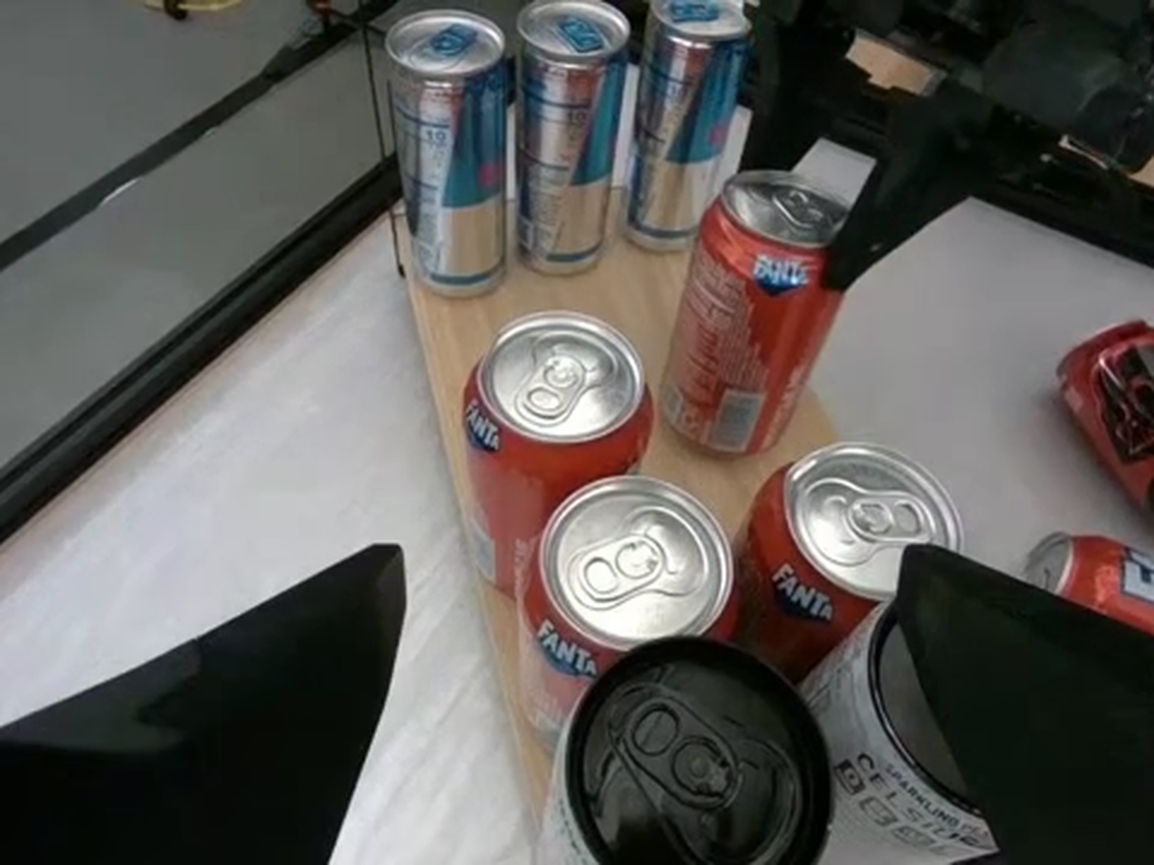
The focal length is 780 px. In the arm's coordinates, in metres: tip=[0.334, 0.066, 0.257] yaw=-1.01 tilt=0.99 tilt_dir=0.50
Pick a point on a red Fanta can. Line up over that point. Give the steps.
Red Fanta can: pixel (626, 565)
Going straight down, the gripper lands at: (595, 715)
Gap right in the image ≈ 0.014 m
Gap up in the image ≈ 0.052 m
Image right, in the arm's axes = (cos(yaw), sin(yaw)) = (cos(-1.01), sin(-1.01)) = (0.532, -0.847)
Image up, in the arm's axes = (-sin(yaw), cos(yaw)) = (0.847, 0.532)
Move = gap right × image right + gap up × image up = 0.014 × (0.532, -0.847) + 0.052 × (0.847, 0.532) = (0.051, 0.016) m
New position = tip + move = (0.334, 0.066) + (0.051, 0.016) = (0.385, 0.082) m
Length of the move = √(0.051² + 0.016²) = 0.053 m
Lined up to begin with (within 0.02 m)? 0.053 ≥ 0.02, so no
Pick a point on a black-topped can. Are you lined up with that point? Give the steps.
Black-topped can: pixel (688, 750)
Going straight down, the gripper lands at: (595, 715)
Gap right in the image ≈ 0.020 m
Gap up in the image ≈ -0.006 m
Image right, in the arm's axes = (cos(yaw), sin(yaw)) = (cos(-1.01), sin(-1.01)) = (0.532, -0.847)
Image up, in the arm's axes = (-sin(yaw), cos(yaw)) = (0.847, 0.532)
Move = gap right × image right + gap up × image up = 0.020 × (0.532, -0.847) + (-0.006) × (0.847, 0.532) = (0.006, -0.020) m
New position = tip + move = (0.334, 0.066) + (0.006, -0.020) = (0.340, 0.046) m
Length of the move = √(0.006² + (-0.020)²) = 0.021 m
Lined up (within 0.02 m)? 0.021 ≥ 0.02, so no
